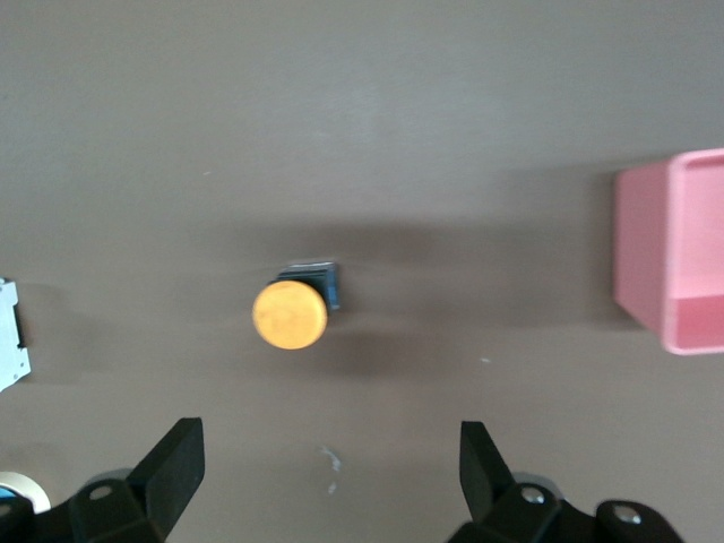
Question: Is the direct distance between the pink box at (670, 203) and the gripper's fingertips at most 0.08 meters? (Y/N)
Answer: N

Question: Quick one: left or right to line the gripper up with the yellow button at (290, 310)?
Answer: left

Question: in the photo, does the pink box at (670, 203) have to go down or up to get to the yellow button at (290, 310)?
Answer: down

